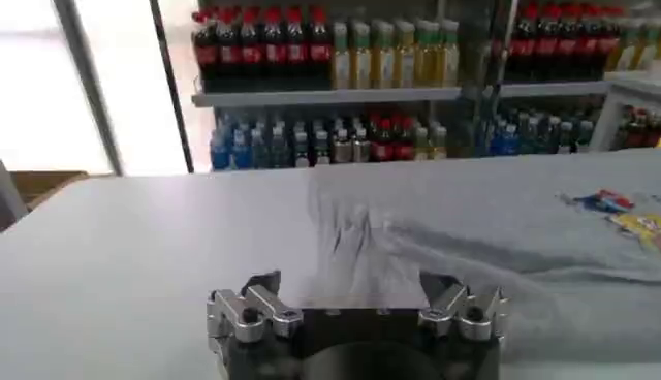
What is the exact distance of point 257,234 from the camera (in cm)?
30.8

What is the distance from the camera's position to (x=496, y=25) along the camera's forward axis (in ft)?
3.20

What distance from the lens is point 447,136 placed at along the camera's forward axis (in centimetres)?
129.2

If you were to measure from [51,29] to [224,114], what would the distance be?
0.96m

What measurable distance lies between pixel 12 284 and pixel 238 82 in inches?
37.94

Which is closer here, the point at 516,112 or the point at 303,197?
the point at 303,197

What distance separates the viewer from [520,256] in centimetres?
27.8

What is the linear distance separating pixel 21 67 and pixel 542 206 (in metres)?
2.20

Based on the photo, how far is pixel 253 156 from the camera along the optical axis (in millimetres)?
1206

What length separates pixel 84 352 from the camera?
0.20 meters

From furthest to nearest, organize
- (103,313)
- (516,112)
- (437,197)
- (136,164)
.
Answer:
(136,164), (516,112), (437,197), (103,313)

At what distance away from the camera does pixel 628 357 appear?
19.7 centimetres

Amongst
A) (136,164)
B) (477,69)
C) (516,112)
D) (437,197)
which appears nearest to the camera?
(437,197)

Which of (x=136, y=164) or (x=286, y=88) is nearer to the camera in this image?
(x=286, y=88)

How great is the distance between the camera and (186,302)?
0.784 feet

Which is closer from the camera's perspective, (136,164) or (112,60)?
(112,60)

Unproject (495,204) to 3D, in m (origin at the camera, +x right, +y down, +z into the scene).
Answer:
(0.168, 0.011, 0.348)

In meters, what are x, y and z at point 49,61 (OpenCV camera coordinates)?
(-1.343, -0.631, 1.607)

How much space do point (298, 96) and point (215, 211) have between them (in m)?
0.83

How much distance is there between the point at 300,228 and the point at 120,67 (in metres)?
1.76

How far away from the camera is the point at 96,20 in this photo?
5.025 ft

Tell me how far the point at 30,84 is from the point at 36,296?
6.490 feet

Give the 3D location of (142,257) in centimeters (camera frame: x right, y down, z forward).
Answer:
(-15.8, 5.3, 28.3)
